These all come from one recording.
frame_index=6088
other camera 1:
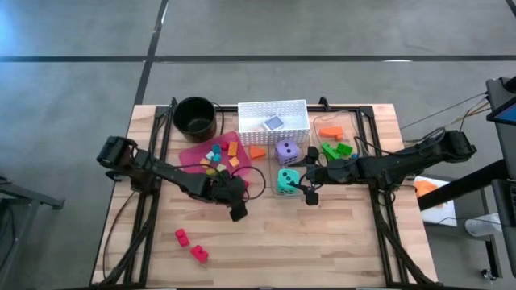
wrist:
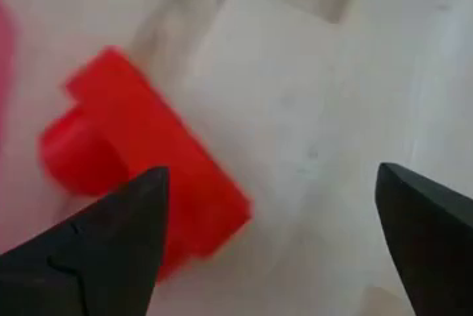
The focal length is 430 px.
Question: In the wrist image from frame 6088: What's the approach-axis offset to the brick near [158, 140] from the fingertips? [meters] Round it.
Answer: Approximately 0.01 m

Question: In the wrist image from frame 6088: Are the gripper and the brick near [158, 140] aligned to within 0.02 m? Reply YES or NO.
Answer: NO

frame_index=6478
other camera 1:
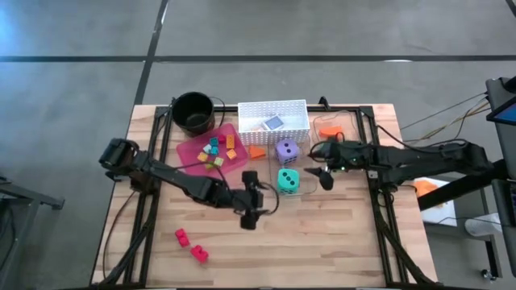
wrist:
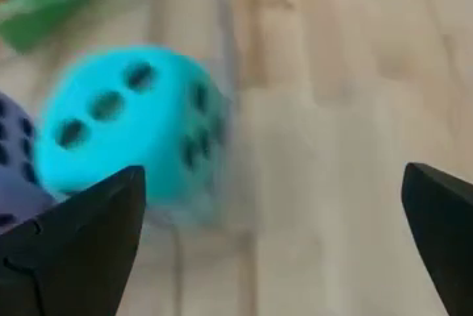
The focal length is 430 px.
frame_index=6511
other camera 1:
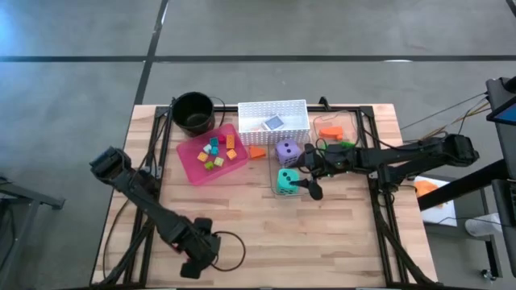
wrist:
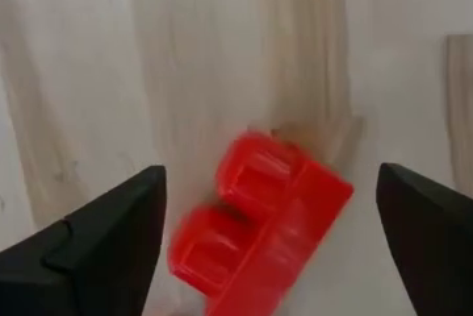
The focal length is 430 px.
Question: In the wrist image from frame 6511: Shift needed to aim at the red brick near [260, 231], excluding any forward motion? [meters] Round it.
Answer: 0.00 m left, 0.03 m down

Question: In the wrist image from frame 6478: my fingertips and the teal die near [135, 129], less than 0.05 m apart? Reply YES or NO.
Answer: NO

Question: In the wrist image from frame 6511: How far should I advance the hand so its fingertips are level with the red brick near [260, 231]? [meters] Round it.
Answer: Approximately 0.02 m

